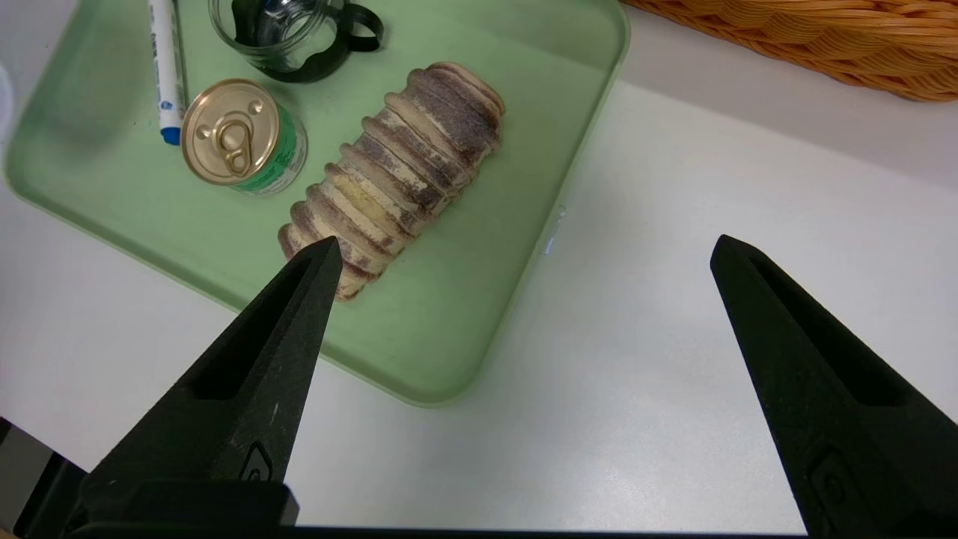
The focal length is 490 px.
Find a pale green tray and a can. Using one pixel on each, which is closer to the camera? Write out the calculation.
Pale green tray: at (94, 169), depth ≈ 34.4 cm
Can: at (244, 137), depth ≈ 28.9 cm
Comparison: 28.9 < 34.4
Closer: can
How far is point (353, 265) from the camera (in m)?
0.269
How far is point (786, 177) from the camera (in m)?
0.270
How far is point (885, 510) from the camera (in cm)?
6.3
